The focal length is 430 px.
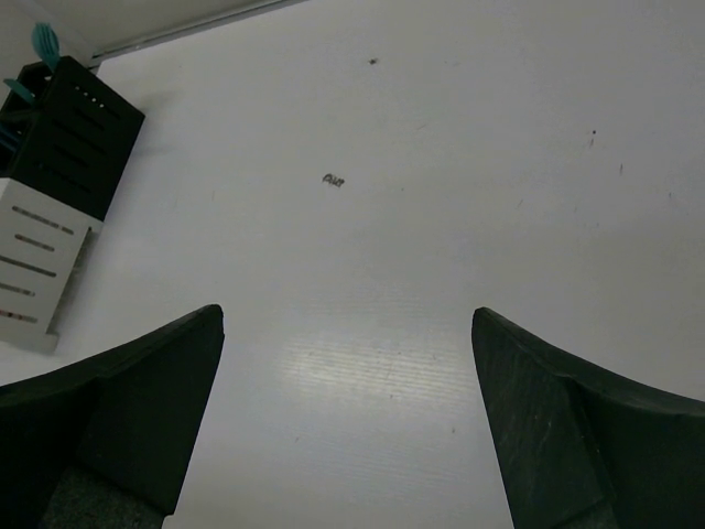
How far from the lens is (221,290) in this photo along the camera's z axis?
1.633ft

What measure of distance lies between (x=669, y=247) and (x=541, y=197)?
107 mm

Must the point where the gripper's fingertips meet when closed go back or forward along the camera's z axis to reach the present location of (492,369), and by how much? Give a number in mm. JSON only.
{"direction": "back", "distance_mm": 25}

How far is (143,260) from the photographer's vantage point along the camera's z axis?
1.862 ft

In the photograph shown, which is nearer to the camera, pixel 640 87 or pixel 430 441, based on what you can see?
pixel 430 441

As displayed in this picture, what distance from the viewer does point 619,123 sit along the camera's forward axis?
1.272ft

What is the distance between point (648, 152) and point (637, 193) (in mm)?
40

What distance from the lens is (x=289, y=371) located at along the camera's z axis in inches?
16.85

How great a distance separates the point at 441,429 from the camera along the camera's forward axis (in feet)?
1.17

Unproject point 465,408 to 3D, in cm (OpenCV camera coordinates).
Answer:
(8.5, 12.1, 35.4)

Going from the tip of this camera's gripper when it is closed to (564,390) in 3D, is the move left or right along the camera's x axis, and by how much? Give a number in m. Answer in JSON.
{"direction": "right", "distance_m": 0.044}

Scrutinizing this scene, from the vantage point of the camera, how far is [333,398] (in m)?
0.40

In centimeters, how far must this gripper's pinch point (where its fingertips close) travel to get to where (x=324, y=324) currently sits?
28.7

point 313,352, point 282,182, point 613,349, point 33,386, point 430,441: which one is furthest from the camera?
point 282,182

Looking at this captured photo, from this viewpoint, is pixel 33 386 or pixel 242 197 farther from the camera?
pixel 242 197

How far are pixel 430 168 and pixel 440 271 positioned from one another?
115 mm

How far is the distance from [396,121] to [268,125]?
182 mm

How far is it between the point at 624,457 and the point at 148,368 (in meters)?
0.10

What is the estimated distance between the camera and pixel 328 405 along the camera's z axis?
0.40 meters

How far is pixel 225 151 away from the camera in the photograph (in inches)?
22.89

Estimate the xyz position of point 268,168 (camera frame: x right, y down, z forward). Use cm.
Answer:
(-11.7, -11.6, 53.8)

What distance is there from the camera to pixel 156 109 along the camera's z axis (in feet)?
2.23

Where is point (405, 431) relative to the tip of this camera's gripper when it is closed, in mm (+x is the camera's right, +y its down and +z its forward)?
(43, 125, 217)

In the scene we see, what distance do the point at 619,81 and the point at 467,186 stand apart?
17.0 centimetres

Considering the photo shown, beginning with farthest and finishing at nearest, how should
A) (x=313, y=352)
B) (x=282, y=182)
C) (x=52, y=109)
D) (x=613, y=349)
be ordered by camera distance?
(x=52, y=109) → (x=282, y=182) → (x=313, y=352) → (x=613, y=349)

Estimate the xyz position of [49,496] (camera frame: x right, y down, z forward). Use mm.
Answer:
(-51, 38, 69)

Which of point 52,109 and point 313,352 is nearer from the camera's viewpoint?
point 313,352
